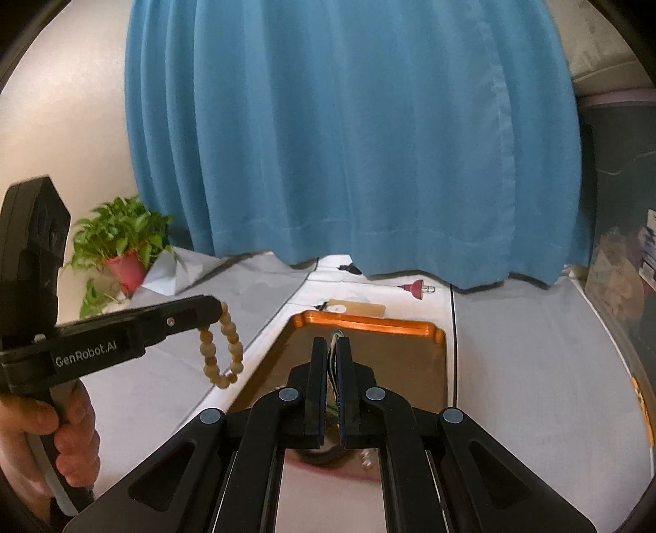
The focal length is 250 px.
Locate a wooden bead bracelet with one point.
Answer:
[222, 353]

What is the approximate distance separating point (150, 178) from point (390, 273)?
33.21 inches

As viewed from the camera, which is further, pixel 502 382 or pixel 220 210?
pixel 220 210

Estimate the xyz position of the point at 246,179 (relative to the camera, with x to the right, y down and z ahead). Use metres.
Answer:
(-0.217, -0.257, 0.606)

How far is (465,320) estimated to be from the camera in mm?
382

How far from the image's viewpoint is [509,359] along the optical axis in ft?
0.93

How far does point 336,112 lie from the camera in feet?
1.40

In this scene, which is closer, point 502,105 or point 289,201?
point 502,105

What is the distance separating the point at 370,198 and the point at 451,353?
0.30 meters

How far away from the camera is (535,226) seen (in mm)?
361

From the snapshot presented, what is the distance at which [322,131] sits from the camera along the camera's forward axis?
1.577 ft

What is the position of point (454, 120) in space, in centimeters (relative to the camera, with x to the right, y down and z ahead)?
(20.3, -25.3, 31.1)

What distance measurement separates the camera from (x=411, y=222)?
1.494ft

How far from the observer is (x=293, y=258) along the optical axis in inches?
23.75

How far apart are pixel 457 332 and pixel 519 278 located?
0.880 ft

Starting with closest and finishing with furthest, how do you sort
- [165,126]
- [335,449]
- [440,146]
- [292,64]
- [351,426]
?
[351,426]
[335,449]
[440,146]
[292,64]
[165,126]

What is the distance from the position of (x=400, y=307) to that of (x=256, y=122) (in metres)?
0.52

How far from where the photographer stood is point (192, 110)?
0.51 metres
